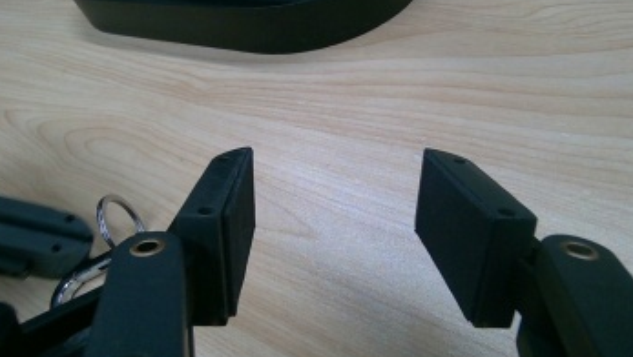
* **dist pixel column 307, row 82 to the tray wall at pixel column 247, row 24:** 5.1 cm.
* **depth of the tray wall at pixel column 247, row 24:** 21.8 cm.
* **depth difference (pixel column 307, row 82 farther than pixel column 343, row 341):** 8.0 cm.
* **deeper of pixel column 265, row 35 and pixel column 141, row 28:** Pixel column 141, row 28.
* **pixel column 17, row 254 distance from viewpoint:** 14.2 cm.
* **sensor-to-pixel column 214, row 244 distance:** 7.1 cm.
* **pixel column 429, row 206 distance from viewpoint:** 9.8 cm.
